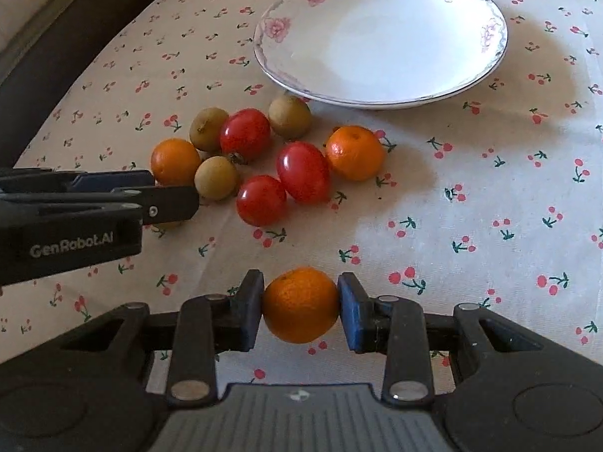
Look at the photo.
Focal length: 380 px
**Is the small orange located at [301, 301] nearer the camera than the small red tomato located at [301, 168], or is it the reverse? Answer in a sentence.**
The small orange is closer.

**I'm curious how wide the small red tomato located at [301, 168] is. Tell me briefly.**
Best guess: 2.8 cm.

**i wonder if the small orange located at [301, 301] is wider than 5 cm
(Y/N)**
N

